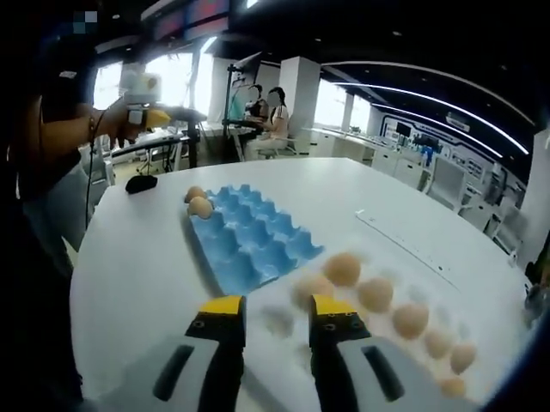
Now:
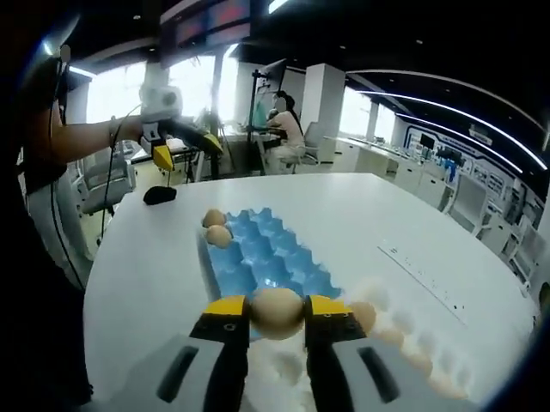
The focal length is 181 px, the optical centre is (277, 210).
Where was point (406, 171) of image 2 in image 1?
[383, 157]
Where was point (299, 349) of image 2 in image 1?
[288, 302]
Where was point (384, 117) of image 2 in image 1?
[359, 107]
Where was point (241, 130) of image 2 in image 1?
[216, 125]
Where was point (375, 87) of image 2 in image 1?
[351, 78]
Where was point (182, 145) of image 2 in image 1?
[162, 135]
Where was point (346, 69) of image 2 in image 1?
[321, 62]
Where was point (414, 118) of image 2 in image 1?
[390, 107]
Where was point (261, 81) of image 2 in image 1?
[236, 75]
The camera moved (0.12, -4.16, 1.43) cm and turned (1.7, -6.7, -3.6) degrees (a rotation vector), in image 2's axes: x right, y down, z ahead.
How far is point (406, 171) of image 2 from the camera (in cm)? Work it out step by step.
Same point in image 1: (383, 157)
Lens distortion: too large to triangulate
Depth: about 199.4 cm
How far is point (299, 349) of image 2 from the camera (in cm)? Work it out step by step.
Same point in image 1: (288, 302)
Lens distortion: too large to triangulate
Depth: about 13.4 cm
